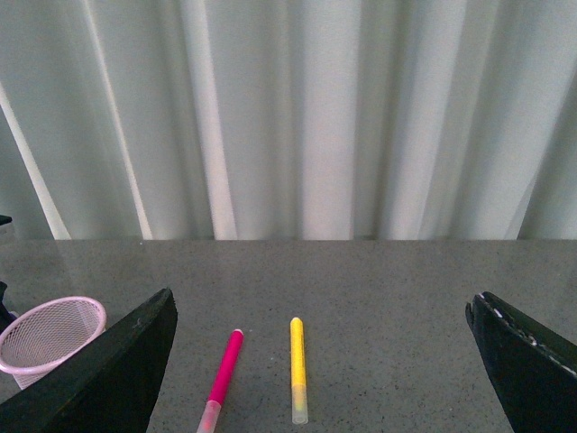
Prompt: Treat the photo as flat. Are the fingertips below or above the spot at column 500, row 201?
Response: Below

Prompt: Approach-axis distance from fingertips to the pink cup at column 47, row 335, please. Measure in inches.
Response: 7.2 inches

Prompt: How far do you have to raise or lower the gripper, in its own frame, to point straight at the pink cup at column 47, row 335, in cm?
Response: Down 21.7 centimeters

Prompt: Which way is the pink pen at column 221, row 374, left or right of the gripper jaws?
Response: Left

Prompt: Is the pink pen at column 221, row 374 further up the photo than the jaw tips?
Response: No

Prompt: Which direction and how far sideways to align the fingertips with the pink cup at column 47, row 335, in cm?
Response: Left 25.9 centimeters

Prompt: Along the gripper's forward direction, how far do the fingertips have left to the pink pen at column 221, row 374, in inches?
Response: 7.0 inches

